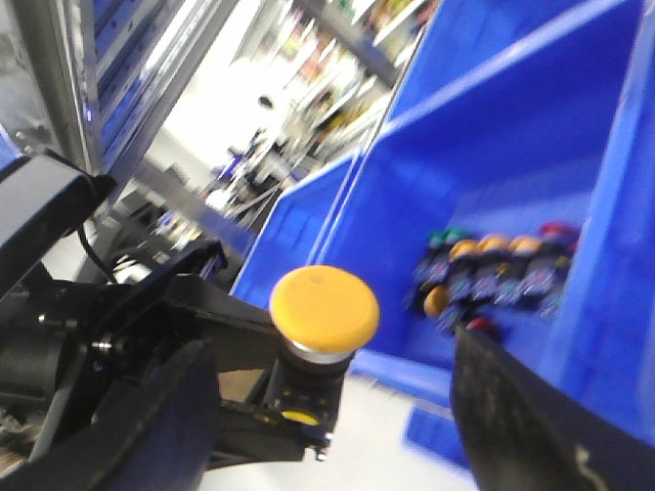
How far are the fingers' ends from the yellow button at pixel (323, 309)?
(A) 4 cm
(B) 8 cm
(A)
